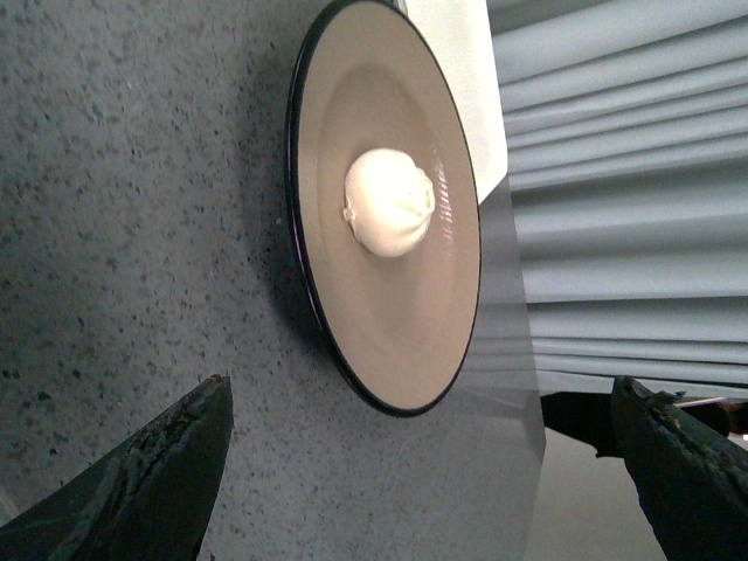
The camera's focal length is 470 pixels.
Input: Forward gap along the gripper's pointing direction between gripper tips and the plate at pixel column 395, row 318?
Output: 15.7 cm
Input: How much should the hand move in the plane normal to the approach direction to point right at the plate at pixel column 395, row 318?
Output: right by 0.4 cm, down by 8.7 cm
